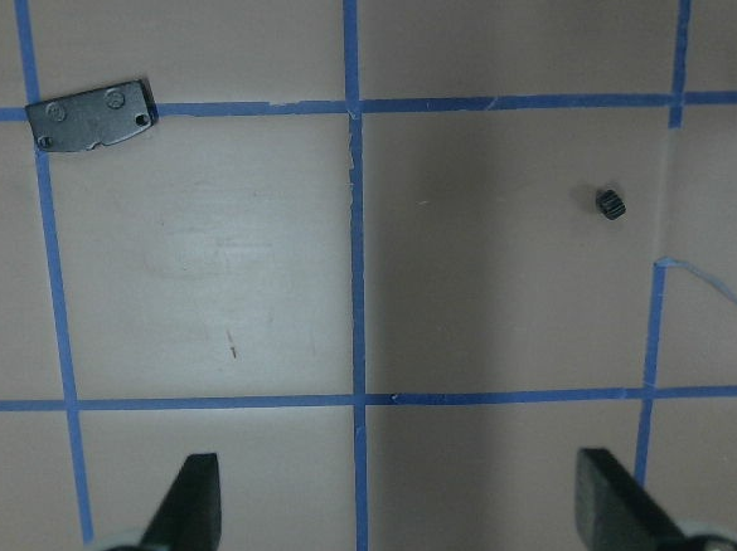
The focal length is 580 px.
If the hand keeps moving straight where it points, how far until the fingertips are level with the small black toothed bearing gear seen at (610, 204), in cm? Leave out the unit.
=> 29.6
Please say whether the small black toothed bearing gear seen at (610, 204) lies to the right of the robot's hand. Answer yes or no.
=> yes
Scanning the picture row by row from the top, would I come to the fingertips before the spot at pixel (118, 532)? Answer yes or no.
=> yes
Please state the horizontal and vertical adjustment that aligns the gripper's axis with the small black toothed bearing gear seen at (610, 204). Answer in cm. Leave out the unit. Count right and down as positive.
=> (18.5, -6.2)
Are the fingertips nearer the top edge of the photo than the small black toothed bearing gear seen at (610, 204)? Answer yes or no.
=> no
